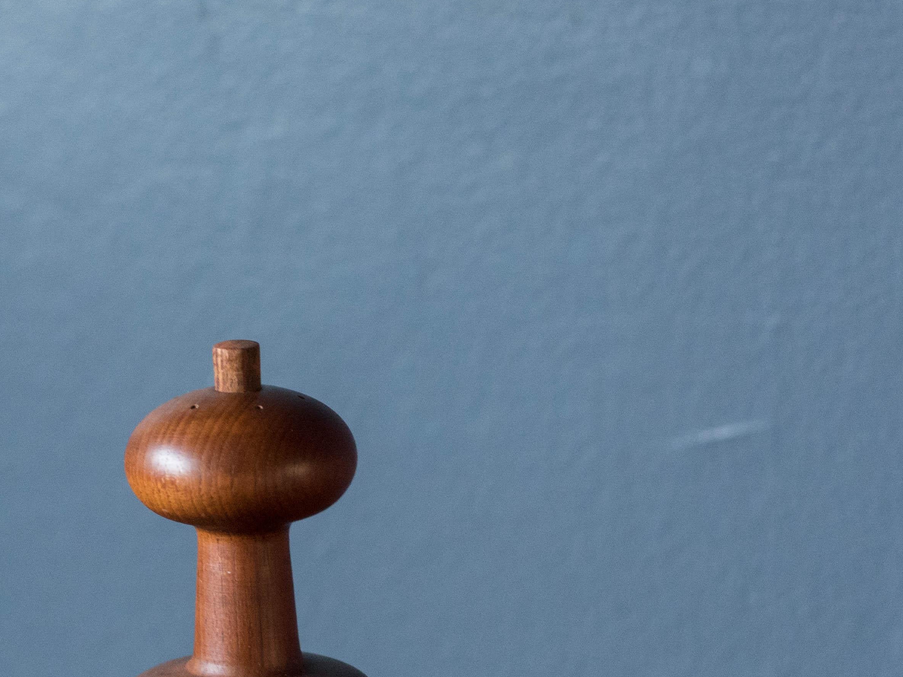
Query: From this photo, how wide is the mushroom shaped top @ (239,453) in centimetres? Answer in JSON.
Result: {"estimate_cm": 5.2}
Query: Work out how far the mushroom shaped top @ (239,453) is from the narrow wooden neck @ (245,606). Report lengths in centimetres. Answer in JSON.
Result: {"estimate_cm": 4.0}
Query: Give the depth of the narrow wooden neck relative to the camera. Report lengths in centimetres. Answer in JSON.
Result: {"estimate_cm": 68.6}
